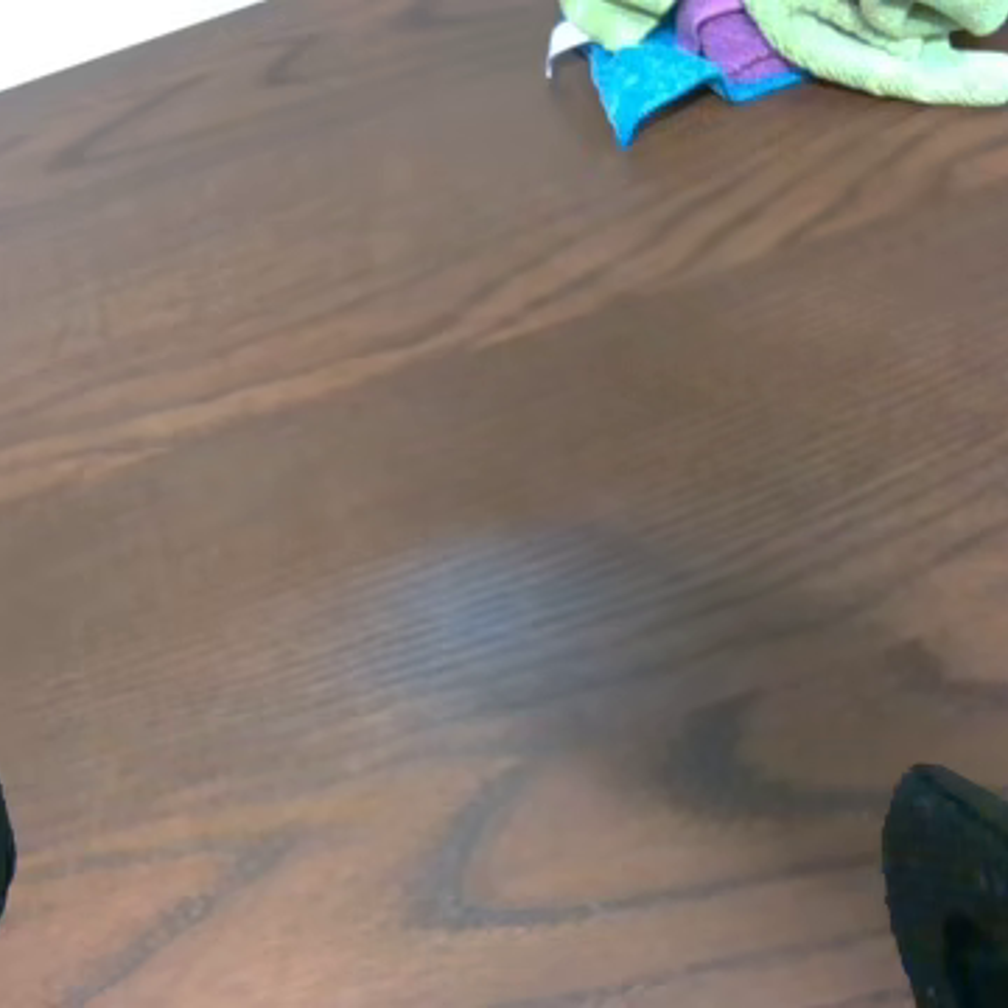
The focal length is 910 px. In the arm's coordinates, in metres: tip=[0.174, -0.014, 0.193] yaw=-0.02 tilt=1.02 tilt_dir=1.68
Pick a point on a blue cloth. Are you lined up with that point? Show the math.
Blue cloth: at (645, 74)
Where the gripper would land if it went straight down: (584, 998)
Error right in the image ≈ 0.066 m
Error up in the image ≈ 0.397 m
Image right, in the arm's axes = (cos(yaw), sin(yaw)) = (cos(-0.02), sin(-0.02)) = (1.000, -0.020)
Image up, in the arm's axes = (-sin(yaw), cos(yaw)) = (0.020, 1.000)
Move = error right × image right + error up × image up = 0.066 × (1.000, -0.020) + 0.397 × (0.020, 1.000) = (0.074, 0.396) m
Goal = tip + move = (0.174, -0.014) + (0.074, 0.396) = (0.248, 0.382) m
Distance to move = √(0.074² + 0.396²) = 0.403 m
Lined up (within 0.02 m)? 0.403 ≥ 0.02, so no
